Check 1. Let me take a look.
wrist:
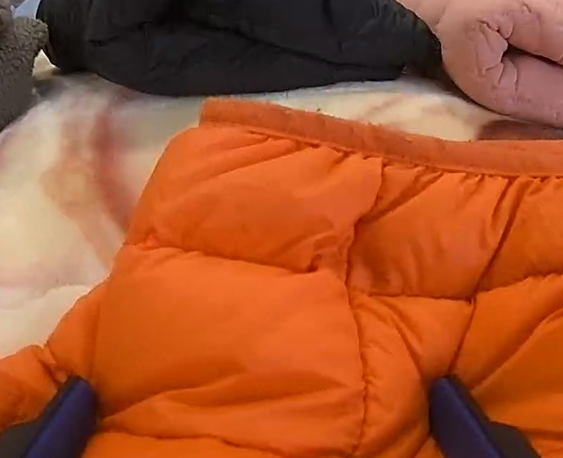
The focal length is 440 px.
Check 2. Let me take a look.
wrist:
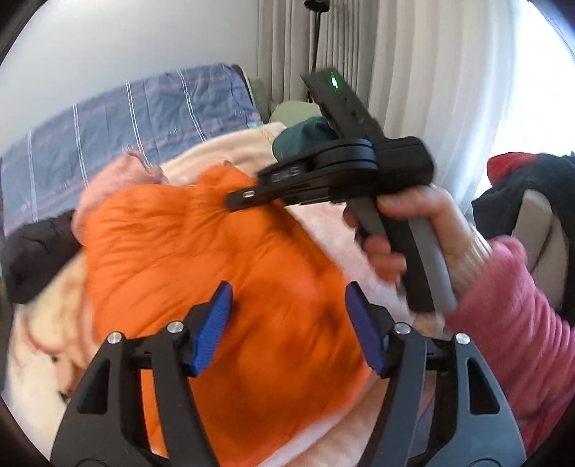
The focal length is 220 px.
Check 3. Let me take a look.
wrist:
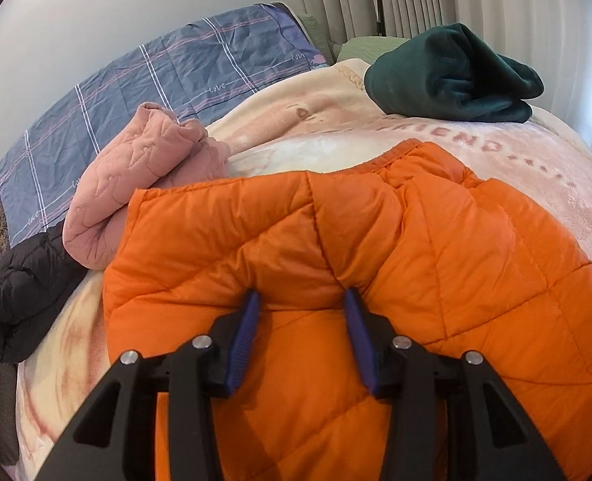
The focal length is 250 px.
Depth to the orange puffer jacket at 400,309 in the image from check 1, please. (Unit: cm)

~11.5 cm

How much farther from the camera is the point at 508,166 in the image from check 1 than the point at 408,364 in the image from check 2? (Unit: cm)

7.4 cm

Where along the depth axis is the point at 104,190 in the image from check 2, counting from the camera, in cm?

~28.4 cm

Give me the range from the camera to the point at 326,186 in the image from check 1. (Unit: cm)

~12.0 cm

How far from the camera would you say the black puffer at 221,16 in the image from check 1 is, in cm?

~21.8 cm

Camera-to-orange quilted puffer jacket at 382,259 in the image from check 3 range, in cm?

~10.6 cm

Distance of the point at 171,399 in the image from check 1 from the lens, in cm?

~9.1 cm

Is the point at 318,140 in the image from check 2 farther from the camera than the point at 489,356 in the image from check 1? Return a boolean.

true

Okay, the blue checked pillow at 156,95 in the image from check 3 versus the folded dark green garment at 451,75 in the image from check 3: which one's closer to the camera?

the folded dark green garment

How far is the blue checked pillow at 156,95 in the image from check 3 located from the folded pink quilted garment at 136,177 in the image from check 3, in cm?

~73.9 cm

